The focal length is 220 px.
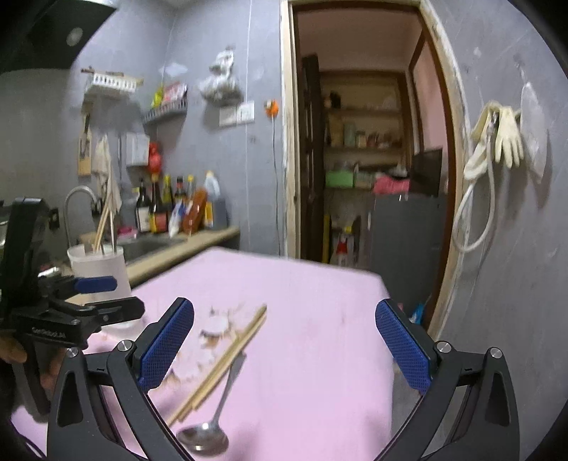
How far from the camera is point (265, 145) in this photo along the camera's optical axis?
832 mm

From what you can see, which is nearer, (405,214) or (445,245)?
(445,245)

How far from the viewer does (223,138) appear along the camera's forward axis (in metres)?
0.87

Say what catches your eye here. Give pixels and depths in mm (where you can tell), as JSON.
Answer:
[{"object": "holder", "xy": [99, 270], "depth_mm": 223}, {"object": "chopsticks", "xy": [227, 358], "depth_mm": 237}, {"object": "counter", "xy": [199, 241], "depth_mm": 756}, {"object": "doorway", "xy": [362, 160], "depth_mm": 1878}, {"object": "hose", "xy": [490, 149]}]

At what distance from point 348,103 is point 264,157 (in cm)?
154.2

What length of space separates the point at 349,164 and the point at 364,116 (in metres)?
0.53

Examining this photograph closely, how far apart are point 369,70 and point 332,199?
1388 millimetres

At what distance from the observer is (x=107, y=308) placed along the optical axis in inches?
4.71

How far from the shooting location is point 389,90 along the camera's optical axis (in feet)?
5.25

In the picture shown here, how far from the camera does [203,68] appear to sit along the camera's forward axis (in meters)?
0.81

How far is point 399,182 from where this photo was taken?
1551 millimetres

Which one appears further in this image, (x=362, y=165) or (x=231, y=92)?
(x=362, y=165)

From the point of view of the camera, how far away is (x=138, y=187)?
94.5 cm

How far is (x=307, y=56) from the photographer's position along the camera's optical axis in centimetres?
135.4

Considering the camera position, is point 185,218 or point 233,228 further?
point 233,228

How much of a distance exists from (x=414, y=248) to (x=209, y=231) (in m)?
1.08

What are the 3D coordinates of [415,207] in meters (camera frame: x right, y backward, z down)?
(0.734, -1.033, -0.158)

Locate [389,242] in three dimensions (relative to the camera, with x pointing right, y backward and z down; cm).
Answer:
(60.2, -111.8, 2.9)
